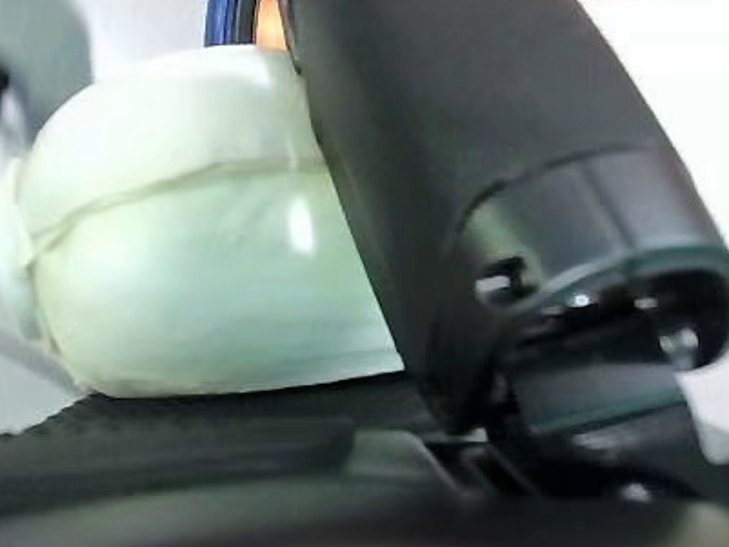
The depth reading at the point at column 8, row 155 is 21 in.
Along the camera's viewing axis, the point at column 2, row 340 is 22 in out.
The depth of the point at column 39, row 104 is 21 in.
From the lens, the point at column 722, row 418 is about 39 in away.
